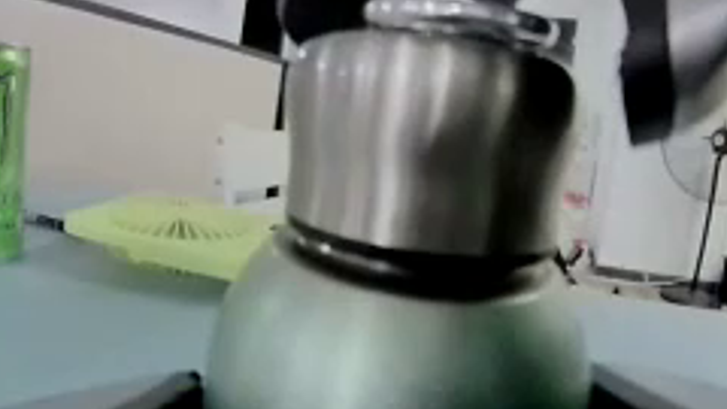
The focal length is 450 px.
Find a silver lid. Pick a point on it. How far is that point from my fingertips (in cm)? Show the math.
Where the fingertips would meet: pixel (395, 364), depth ~ 11.0 cm
Silver lid: pixel (425, 119), depth ~ 7.5 cm
Ahead = object depth - fingertip depth = 7.5 - 11.0 = -3.5 cm
Right of the fingertips ~ 0.2 cm
Down from the fingertips ~ -5.9 cm
Distance = sqrt(ahead**2 + right**2 + down**2) = sqrt((-3.5)**2 + 0.2**2 + (-5.9)**2) = 6.9 cm
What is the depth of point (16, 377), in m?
0.16
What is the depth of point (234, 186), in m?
0.78
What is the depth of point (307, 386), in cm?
7.9
